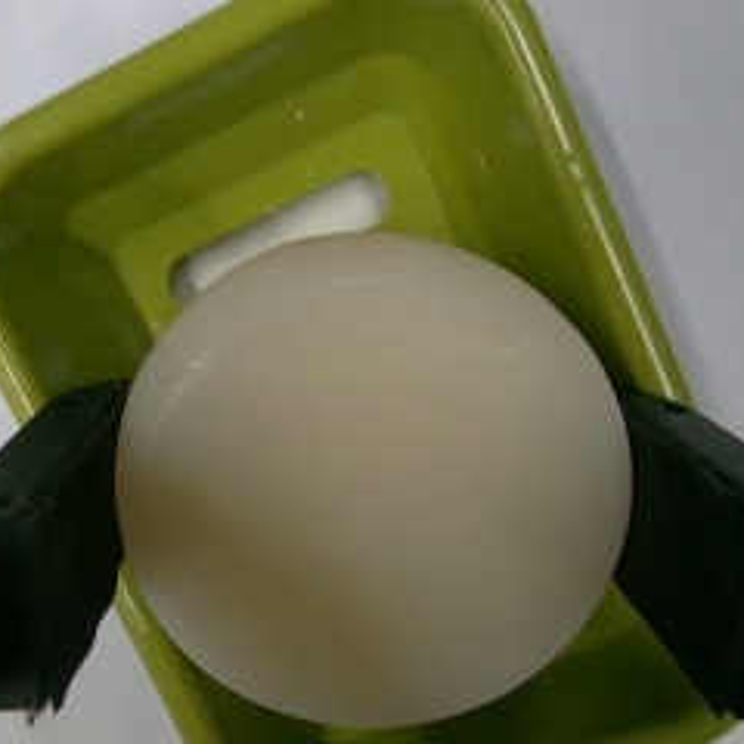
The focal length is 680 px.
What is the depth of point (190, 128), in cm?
10.7
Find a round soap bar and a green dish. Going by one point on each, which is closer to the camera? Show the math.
Round soap bar: pixel (373, 475), depth ≈ 7.7 cm
Green dish: pixel (296, 94), depth ≈ 11.0 cm
Comparison: 7.7 < 11.0
Closer: round soap bar
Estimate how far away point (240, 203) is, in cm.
12.0
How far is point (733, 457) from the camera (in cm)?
7.2
